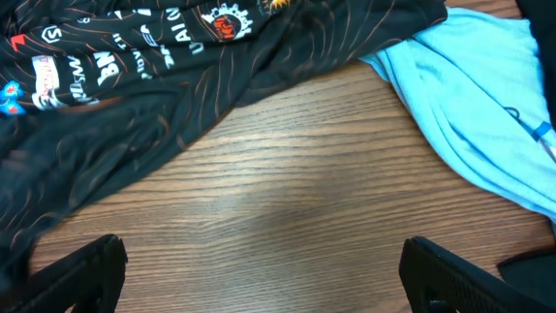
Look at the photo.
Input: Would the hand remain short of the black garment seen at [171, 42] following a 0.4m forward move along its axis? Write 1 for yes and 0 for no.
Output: 0
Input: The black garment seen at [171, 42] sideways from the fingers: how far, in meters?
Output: left: 0.084
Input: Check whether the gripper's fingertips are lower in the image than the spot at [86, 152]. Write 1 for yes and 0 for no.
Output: 1
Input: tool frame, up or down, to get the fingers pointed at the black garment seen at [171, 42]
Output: up
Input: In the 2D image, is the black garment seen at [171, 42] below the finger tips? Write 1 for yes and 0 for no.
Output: 0
